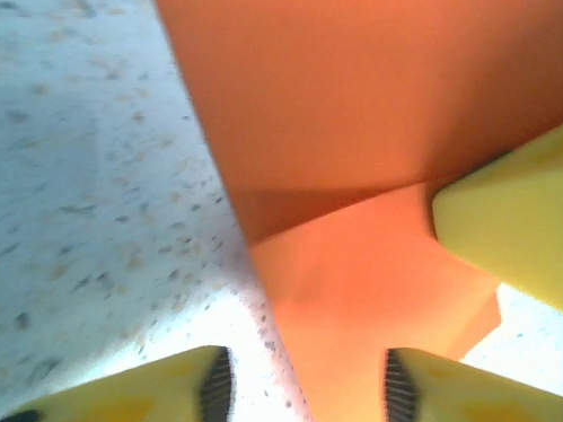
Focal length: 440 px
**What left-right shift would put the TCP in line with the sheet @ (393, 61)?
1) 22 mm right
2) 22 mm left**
1

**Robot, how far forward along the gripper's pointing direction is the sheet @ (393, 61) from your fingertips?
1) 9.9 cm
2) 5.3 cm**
2

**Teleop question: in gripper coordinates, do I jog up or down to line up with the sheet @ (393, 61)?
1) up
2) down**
1

